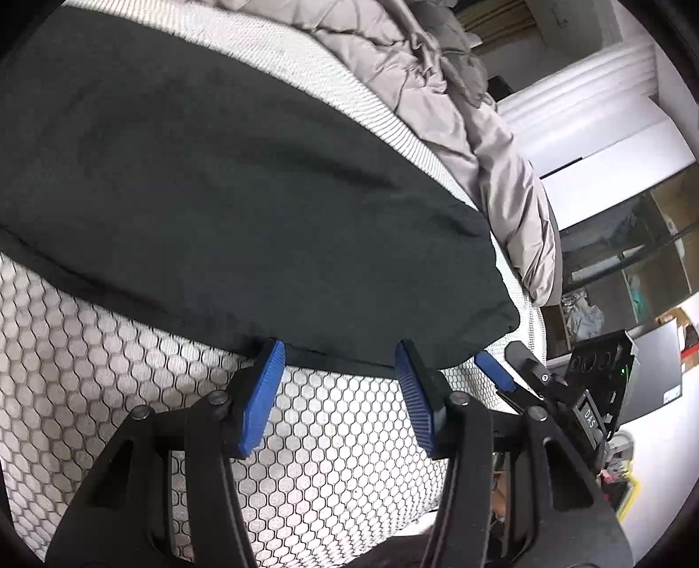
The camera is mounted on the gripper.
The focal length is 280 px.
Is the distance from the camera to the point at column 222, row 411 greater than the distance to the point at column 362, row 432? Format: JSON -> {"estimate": false}
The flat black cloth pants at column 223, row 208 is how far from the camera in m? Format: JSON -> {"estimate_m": 0.137}
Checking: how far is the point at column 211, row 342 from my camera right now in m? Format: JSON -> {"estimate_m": 0.119}
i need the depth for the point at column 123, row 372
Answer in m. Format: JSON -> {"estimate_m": 0.085}
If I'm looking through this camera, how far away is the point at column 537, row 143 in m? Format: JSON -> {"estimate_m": 1.674}
